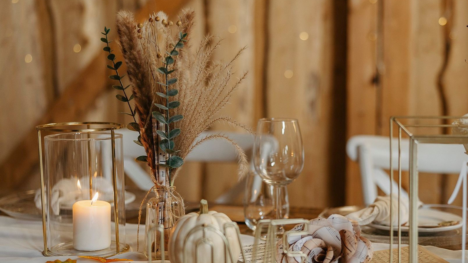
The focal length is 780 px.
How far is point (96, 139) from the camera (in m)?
1.190
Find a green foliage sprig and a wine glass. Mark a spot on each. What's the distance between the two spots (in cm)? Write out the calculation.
Green foliage sprig: at (170, 105), depth ~ 114.3 cm
Wine glass: at (278, 155), depth ~ 123.2 cm
Offset across the image ~ 16.9 cm
Depth offset = 123.2 - 114.3 = 8.9 cm
Total distance = sqrt(offset across the image**2 + depth offset**2) = sqrt(16.9**2 + 8.9**2) = 19.1 cm
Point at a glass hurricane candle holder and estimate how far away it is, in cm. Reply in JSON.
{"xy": [82, 189], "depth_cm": 120.5}
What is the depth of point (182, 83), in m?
1.158
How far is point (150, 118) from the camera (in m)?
1.158
